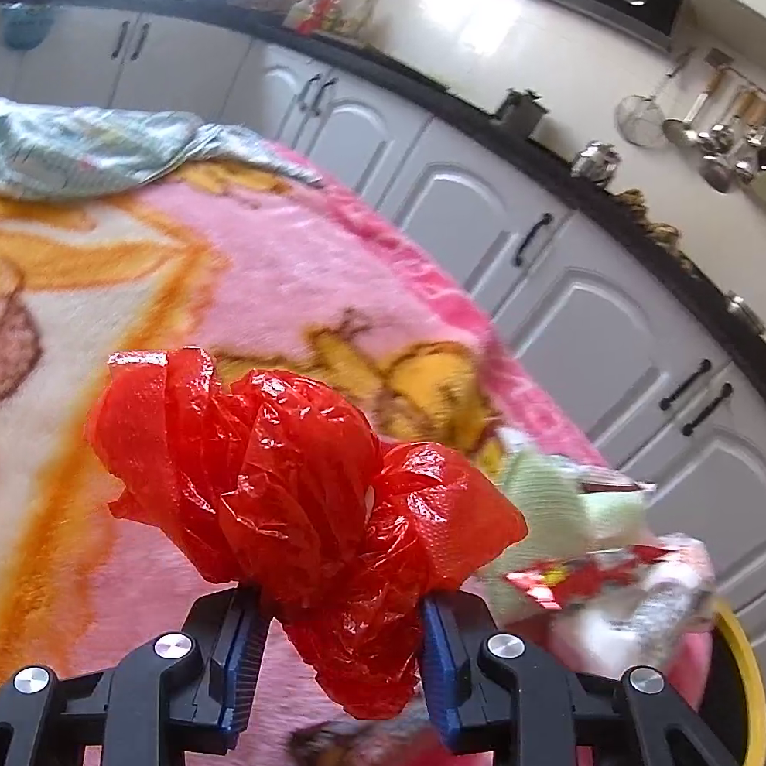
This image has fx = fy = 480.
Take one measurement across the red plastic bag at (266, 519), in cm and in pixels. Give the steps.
Real span ≈ 4.7 cm
Endpoints: (217, 582), (356, 409)
Span in the image = √((356 - 217)² + (582 - 409)²) = 222 px
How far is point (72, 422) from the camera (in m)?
0.178
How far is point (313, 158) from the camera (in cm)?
114.3
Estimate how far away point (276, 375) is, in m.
0.101
